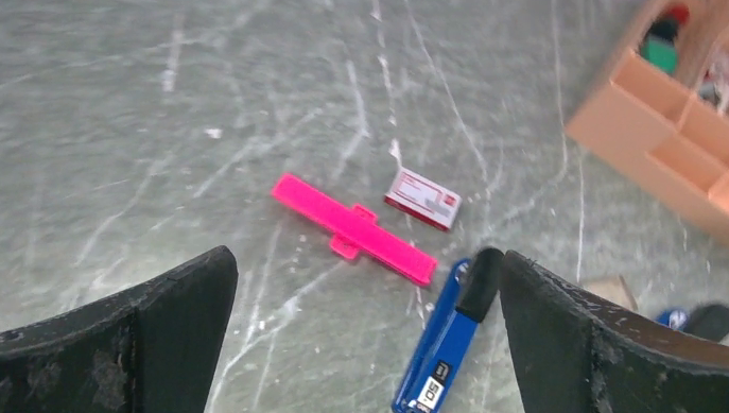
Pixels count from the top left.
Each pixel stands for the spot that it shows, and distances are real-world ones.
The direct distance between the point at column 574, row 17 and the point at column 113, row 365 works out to seventy-one centimetres.
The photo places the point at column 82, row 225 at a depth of thirty-eight centimetres.
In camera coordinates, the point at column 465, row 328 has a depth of thirty-five centimetres.
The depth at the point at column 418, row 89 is fifty-one centimetres.
